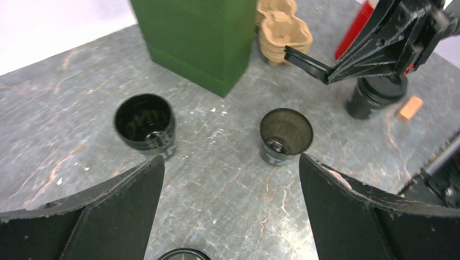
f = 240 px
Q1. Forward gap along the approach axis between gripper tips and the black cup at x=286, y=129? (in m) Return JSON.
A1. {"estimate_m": 0.203}

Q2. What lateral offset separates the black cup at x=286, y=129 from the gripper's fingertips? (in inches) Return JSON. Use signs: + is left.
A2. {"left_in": -4.1}

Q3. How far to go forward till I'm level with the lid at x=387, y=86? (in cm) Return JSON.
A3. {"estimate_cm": 25.0}

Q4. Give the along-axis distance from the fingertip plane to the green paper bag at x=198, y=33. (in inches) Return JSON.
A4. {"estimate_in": 11.8}

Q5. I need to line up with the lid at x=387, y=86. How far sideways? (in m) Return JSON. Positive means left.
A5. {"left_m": -0.285}

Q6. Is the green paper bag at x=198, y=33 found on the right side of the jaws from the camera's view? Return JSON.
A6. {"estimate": false}

